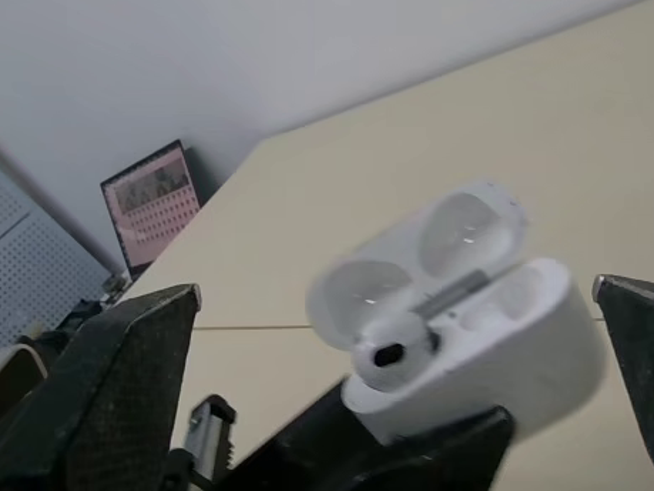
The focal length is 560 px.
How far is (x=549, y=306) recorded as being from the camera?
0.099 m

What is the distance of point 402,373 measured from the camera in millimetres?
109

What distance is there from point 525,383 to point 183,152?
81.5 centimetres

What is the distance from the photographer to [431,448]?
0.107 metres

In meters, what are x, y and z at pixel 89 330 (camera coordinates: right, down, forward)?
(-0.032, 0.012, 0.076)

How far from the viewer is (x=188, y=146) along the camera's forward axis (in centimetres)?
90.1

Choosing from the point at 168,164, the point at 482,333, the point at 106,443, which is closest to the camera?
the point at 106,443

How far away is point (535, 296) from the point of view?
10.3 centimetres

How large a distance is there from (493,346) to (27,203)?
1.098 meters

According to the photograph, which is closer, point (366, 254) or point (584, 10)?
point (366, 254)

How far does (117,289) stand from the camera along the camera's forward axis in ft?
3.257

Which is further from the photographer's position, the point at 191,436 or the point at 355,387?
the point at 191,436

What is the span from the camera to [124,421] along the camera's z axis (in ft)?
0.235

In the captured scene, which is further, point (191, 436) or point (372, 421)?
point (191, 436)

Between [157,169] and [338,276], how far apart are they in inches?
32.28

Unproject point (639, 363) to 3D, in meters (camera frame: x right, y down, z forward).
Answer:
(0.051, 0.019, 0.087)

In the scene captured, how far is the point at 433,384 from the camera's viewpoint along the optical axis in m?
0.106

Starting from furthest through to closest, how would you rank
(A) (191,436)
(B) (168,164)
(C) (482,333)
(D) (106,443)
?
(B) (168,164), (A) (191,436), (C) (482,333), (D) (106,443)

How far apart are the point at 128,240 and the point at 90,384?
0.933 meters

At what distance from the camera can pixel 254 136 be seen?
2.790 feet

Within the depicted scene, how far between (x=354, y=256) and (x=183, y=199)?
2.611 ft

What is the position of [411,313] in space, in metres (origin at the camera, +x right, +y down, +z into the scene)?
(0.018, 0.014, 0.118)

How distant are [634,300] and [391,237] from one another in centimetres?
5.1
